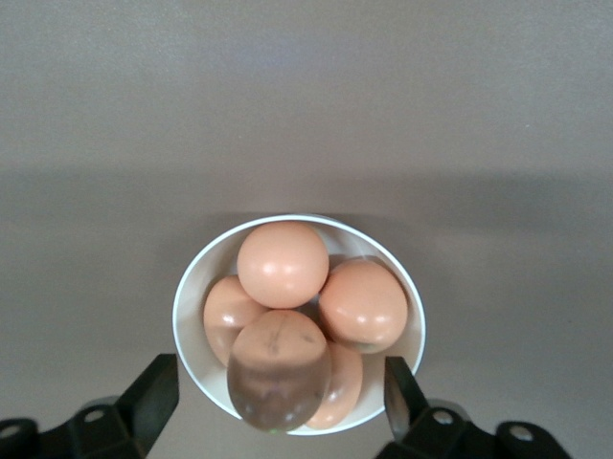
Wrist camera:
The topmost egg near (280, 378) is how far from the camera?
A. 28 centimeters B. 14 centimeters C. 7 centimeters
Answer: B. 14 centimeters
Estimate the topmost egg near (280, 378)'s real width, not how big it looks in the image.
A. 7 centimeters B. 4 centimeters
Answer: B. 4 centimeters
